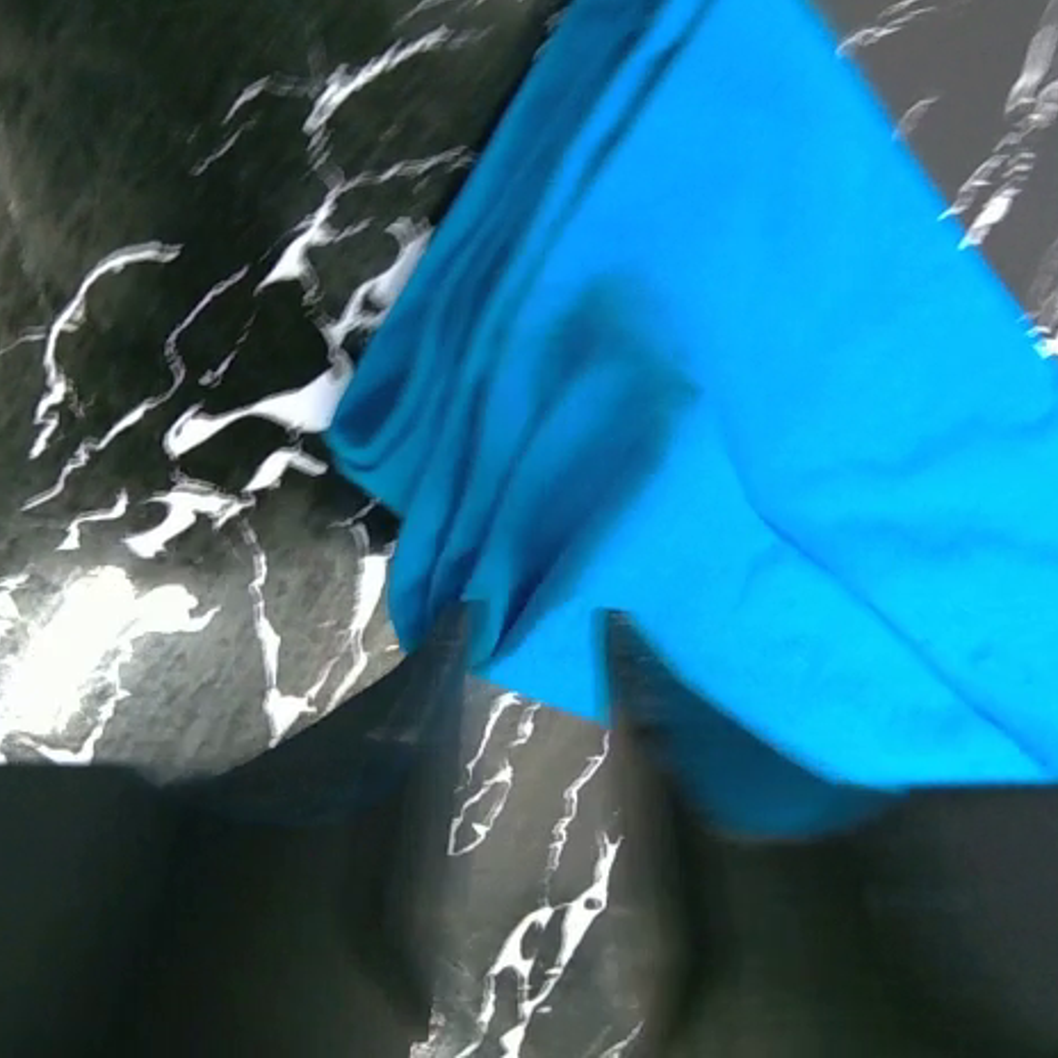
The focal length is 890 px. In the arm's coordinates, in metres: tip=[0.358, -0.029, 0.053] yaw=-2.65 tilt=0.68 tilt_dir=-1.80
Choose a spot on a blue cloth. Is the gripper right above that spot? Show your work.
Blue cloth: pixel (698, 379)
Where the gripper would land: (490, 590)
Offset right in the image ≈ 0.053 m
Offset up in the image ≈ 0.033 m
Image right, in the arm's axes = (cos(yaw), sin(yaw)) = (cos(-2.65), sin(-2.65)) = (-0.882, -0.472)
Image up, in the arm's axes = (-sin(yaw), cos(yaw)) = (0.472, -0.882)
Move = offset right × image right + offset up × image up = 0.053 × (-0.882, -0.472) + 0.033 × (0.472, -0.882) = (-0.031, -0.054) m
Goal = tip + move = (0.358, -0.029) + (-0.031, -0.054) = (0.327, -0.083) m
Distance to move = √((-0.031)² + (-0.054)²) = 0.062 m
Lined up (within 0.02 m)? 0.062 ≥ 0.02, so no
